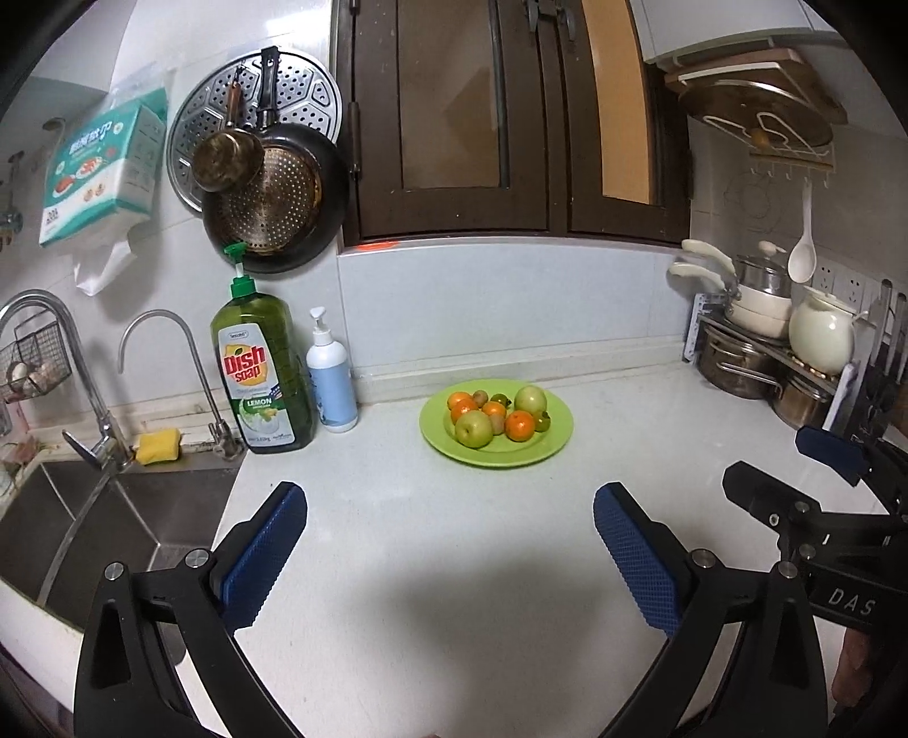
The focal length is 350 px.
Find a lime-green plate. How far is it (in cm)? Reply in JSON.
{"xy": [503, 455], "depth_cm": 42.6}
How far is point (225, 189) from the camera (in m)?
0.34
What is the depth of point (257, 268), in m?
0.43
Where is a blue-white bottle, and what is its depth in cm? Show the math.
Location: (326, 360)
Endpoints: (309, 374), (349, 365)
Size in the image = √((349 - 309)² + (374 - 365)²) = 41 px
Physical size ≈ 5.6 cm
Depth = focal length · physical size / size in the image = 350 · 5.6 / 41 = 47.8 cm
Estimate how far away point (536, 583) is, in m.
0.28
